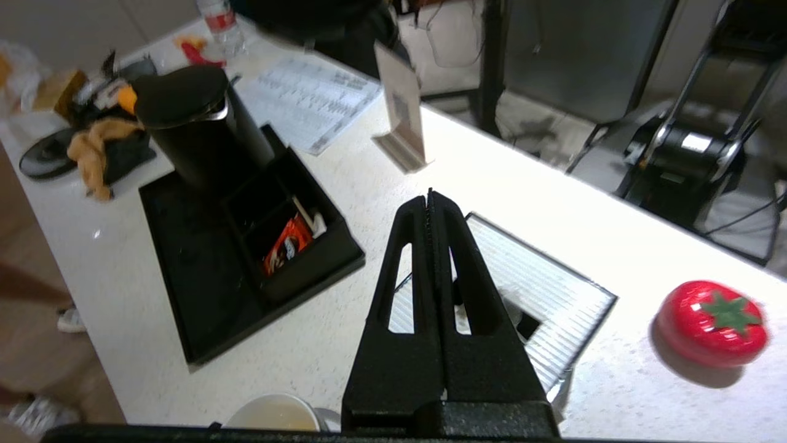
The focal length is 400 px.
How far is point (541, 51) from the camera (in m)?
1.574
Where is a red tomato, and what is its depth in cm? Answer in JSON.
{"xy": [709, 320], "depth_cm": 34.6}
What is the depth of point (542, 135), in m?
1.641
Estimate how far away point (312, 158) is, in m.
0.658
